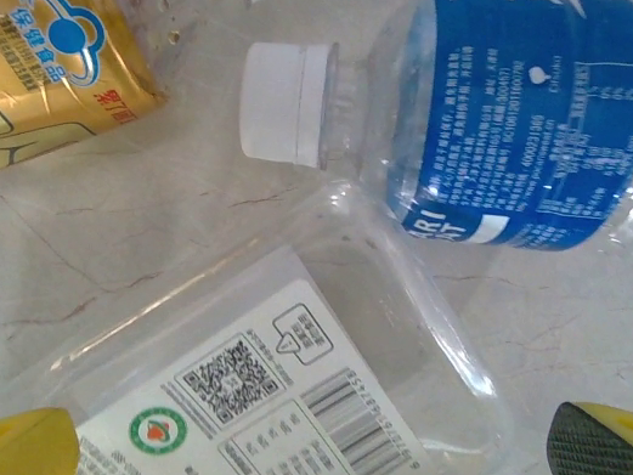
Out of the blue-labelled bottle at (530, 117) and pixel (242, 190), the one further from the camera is pixel (242, 190).
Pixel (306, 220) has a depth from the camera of 0.155 metres.
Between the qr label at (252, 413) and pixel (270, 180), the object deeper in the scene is pixel (270, 180).
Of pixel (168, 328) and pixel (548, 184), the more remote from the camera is pixel (168, 328).
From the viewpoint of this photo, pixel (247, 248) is 0.154 metres away.
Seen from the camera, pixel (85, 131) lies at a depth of 0.111 metres.
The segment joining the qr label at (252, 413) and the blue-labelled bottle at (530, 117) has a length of 0.087 metres.
